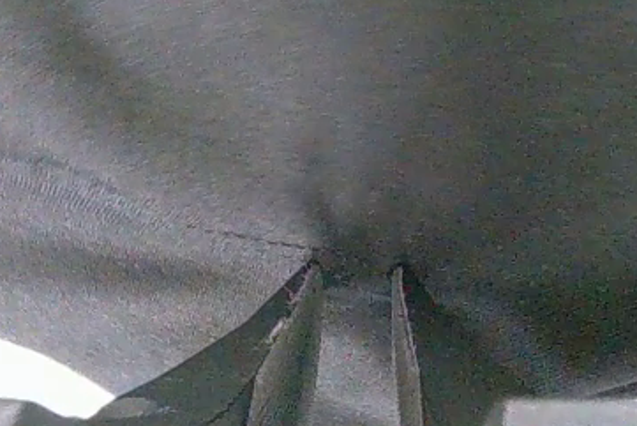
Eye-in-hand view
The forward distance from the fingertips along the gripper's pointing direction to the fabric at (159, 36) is 11 mm.
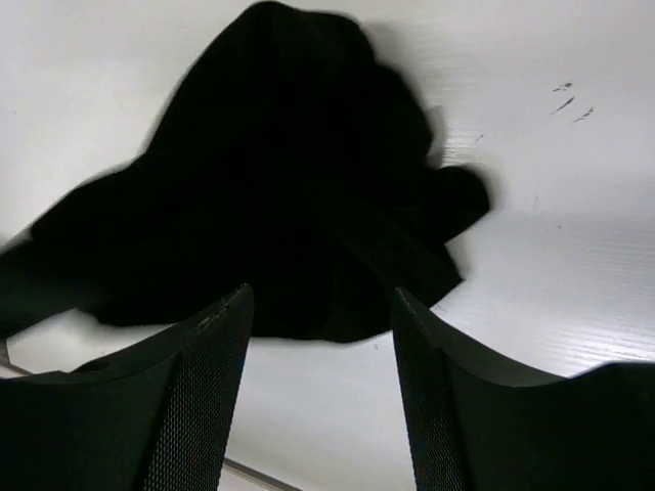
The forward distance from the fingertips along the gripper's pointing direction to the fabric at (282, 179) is 179 mm.
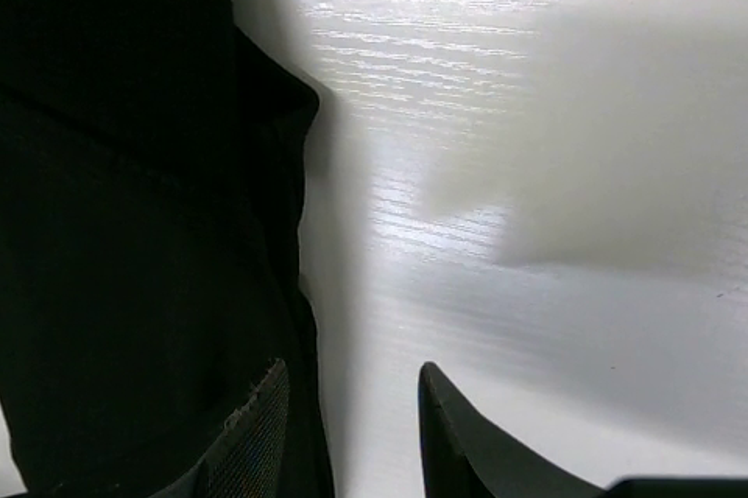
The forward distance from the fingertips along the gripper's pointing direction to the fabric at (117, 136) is 64 mm.
